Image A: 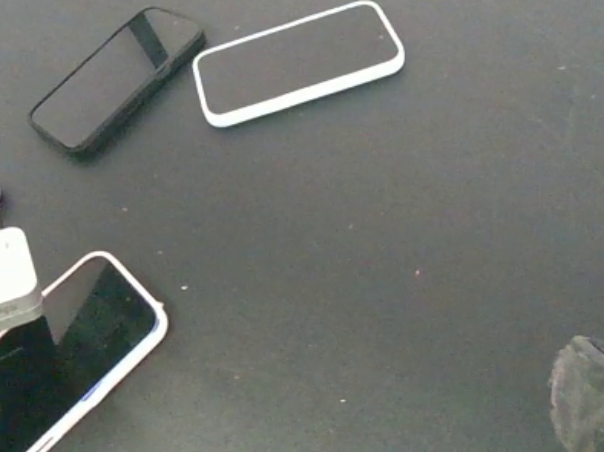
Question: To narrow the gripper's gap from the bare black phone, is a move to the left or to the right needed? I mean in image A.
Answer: left

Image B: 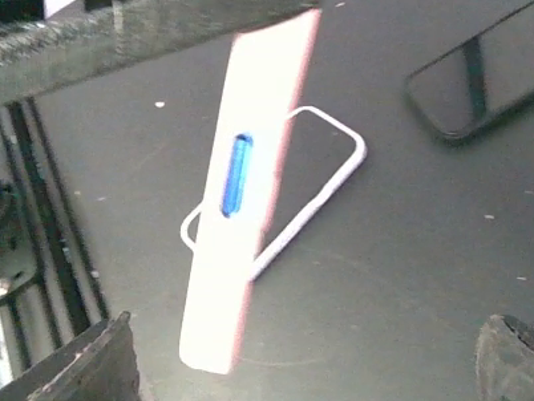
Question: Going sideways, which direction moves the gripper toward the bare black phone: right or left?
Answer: right

